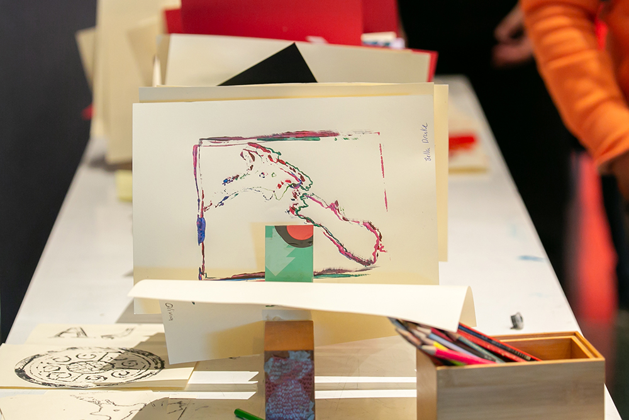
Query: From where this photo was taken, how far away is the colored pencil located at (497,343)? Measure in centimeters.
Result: 73.7 cm
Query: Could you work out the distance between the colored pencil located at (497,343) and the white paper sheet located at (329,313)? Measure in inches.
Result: 6.7 in
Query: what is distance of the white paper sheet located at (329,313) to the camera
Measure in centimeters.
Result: 83.3 cm
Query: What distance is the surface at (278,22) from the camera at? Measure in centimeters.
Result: 101.2 cm
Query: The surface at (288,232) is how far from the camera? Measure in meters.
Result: 0.797 m
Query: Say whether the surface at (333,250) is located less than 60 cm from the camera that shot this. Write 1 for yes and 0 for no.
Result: 0
